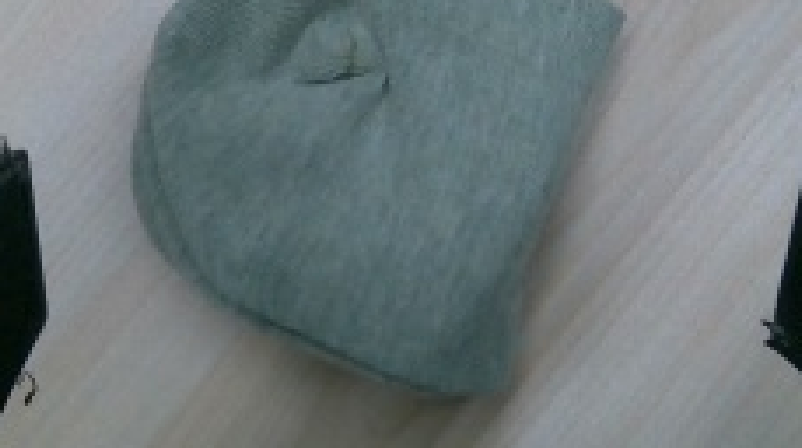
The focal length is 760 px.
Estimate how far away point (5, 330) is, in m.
0.08
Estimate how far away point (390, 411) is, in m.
0.16
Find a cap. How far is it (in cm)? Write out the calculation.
Location: (369, 148)
Edges: (147, 69), (556, 205)
Size in pixels = sqrt((556 - 147)^2 + (205 - 69)^2) = 431 px
True size ≈ 8.1 cm
Distance = focal length * true size / size in pixels = 760 * 8.1 / 431 = 14.3 cm
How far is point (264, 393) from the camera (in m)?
0.16
